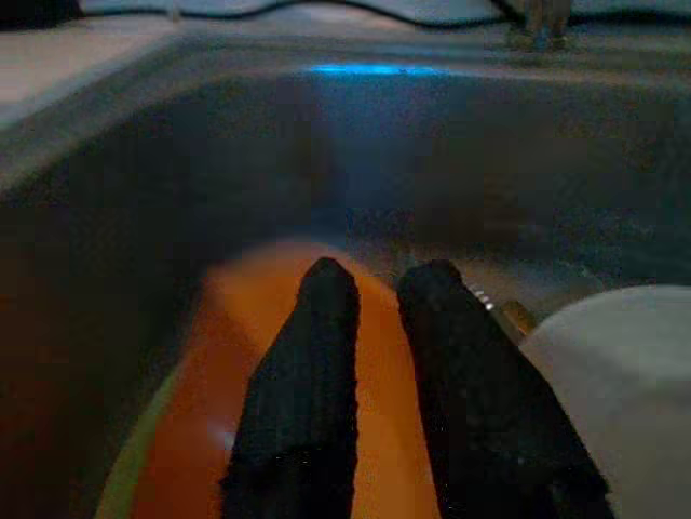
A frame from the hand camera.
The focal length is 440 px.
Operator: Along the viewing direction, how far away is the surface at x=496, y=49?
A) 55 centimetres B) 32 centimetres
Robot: B)
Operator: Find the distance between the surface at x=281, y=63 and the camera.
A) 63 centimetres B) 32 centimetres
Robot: B)
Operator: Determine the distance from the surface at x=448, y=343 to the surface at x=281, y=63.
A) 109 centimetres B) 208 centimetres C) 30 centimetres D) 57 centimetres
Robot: C)
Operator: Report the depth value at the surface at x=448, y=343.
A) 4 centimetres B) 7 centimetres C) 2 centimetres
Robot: B)
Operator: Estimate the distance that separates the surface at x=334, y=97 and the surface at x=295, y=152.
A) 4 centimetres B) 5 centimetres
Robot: B)
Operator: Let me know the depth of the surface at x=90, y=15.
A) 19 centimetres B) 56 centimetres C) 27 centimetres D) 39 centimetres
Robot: D)
